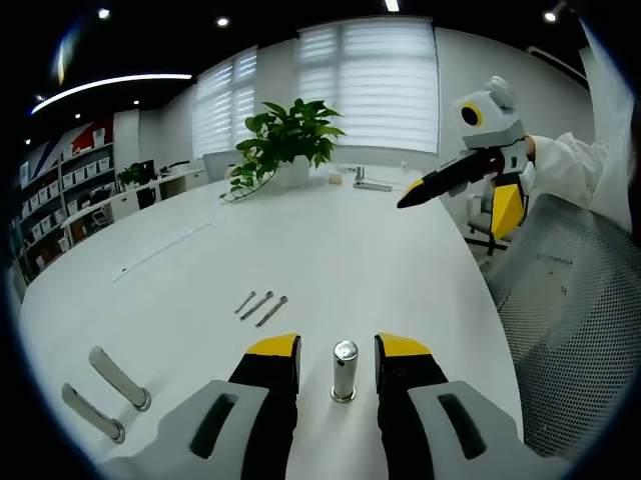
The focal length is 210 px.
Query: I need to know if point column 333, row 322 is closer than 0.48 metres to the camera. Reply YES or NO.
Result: YES.
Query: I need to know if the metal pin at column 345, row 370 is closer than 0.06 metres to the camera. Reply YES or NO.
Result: NO.
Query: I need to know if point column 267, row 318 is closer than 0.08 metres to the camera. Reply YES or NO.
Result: NO.
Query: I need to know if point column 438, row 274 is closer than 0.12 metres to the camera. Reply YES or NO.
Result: NO.
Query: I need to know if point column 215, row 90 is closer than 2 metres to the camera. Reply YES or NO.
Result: NO.
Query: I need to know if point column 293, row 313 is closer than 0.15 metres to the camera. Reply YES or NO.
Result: NO.
